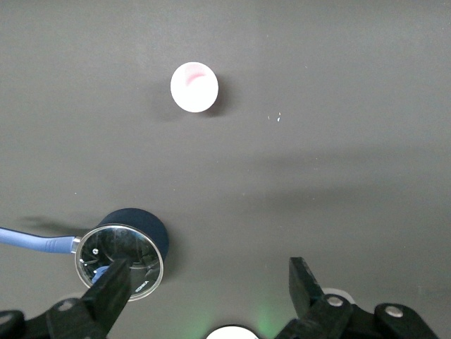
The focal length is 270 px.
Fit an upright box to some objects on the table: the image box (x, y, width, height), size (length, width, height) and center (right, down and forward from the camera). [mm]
1. white ball: [171, 62, 47, 50], [76, 74, 81], [-49, -141, 472] mm

